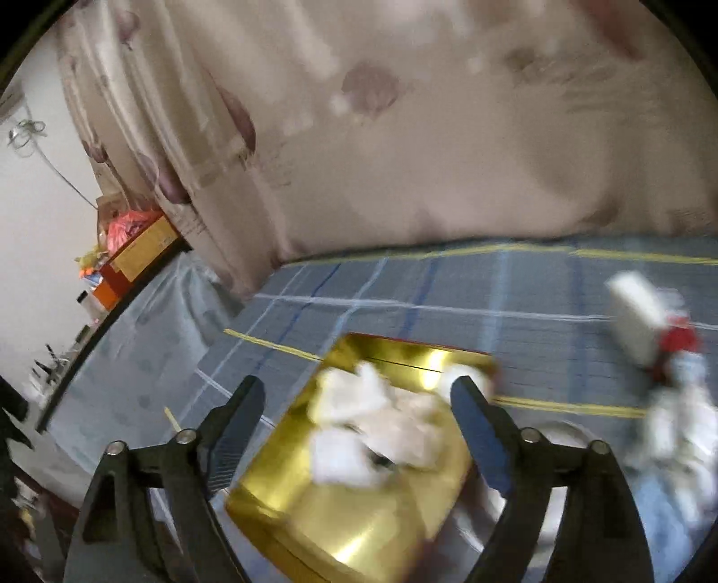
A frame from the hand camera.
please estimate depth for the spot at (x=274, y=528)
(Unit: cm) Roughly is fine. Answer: 20 cm from the camera.
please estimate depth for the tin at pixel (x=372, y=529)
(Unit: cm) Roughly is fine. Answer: 17 cm from the camera.
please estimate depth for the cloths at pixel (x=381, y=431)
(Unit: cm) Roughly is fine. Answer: 20 cm from the camera.
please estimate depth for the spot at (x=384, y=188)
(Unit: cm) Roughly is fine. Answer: 38 cm from the camera.
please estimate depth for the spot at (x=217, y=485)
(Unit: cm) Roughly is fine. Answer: 6 cm from the camera.
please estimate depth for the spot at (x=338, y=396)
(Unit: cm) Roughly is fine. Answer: 25 cm from the camera.
